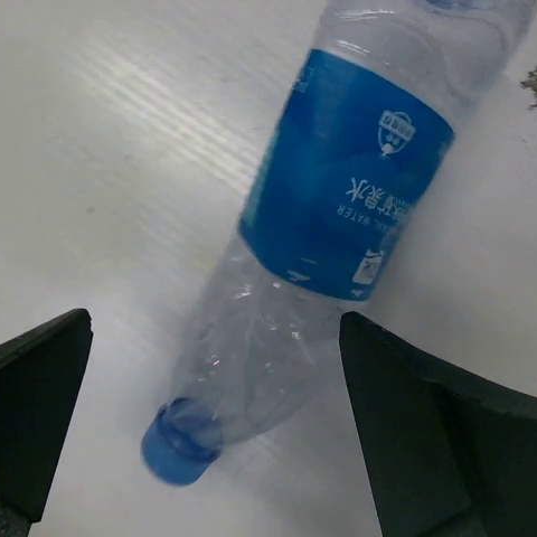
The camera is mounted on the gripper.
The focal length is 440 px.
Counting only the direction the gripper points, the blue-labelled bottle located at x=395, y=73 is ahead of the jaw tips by 4cm.
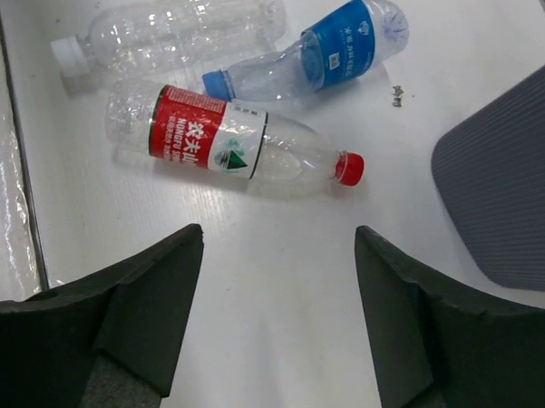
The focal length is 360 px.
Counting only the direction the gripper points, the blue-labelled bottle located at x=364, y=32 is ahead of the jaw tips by 26cm.
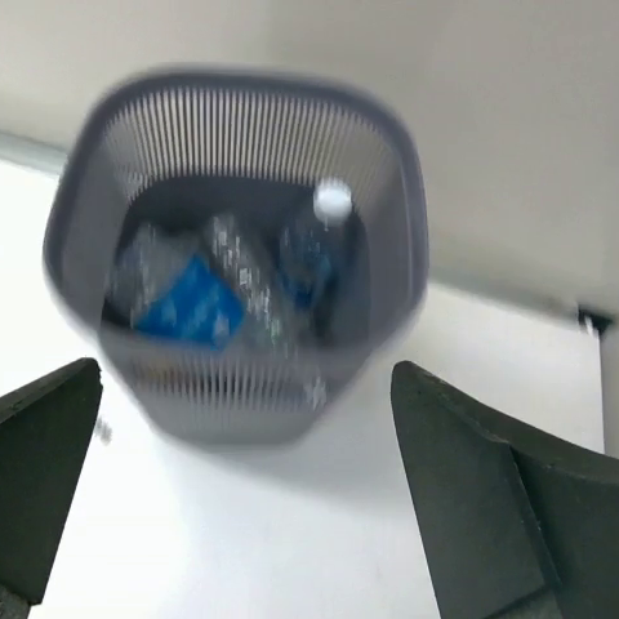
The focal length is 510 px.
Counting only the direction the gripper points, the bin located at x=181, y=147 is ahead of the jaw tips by 29cm.
